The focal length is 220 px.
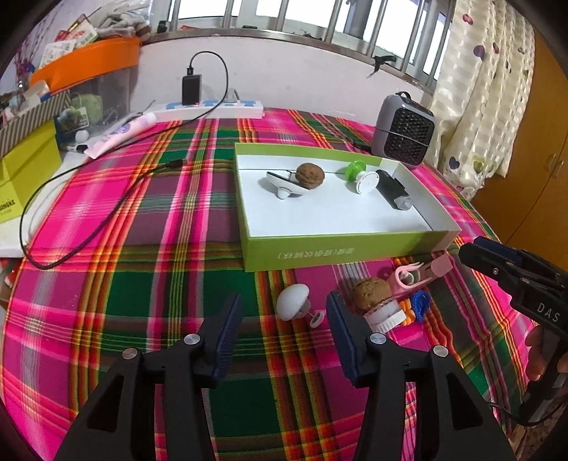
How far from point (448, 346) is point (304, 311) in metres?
0.139

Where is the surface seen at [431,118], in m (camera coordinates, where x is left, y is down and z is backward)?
(-0.264, -0.220, -0.278)

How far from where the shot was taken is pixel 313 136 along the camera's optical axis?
36.6cm

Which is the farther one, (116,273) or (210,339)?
(116,273)

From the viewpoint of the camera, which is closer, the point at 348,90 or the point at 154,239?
the point at 154,239

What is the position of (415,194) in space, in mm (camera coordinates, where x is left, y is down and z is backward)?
(-184, -65, -262)

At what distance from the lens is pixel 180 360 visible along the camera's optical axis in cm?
6.2

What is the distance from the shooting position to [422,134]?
299 millimetres

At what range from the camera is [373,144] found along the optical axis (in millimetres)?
342

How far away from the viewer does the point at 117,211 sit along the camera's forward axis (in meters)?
0.171

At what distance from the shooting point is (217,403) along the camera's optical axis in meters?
0.093

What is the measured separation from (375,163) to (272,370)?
283 millimetres

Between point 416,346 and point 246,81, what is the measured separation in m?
0.633

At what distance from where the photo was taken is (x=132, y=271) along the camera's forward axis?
0.447 feet

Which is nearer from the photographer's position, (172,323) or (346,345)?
(346,345)

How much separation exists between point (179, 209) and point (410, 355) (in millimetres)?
205

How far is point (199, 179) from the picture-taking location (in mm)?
223

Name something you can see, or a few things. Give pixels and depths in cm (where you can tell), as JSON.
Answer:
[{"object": "walnut", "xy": [371, 289], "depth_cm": 13.4}, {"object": "small white jar", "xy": [385, 316], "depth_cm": 12.3}, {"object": "black cable", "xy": [97, 231]}, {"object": "pink clip", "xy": [415, 275], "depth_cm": 16.7}]
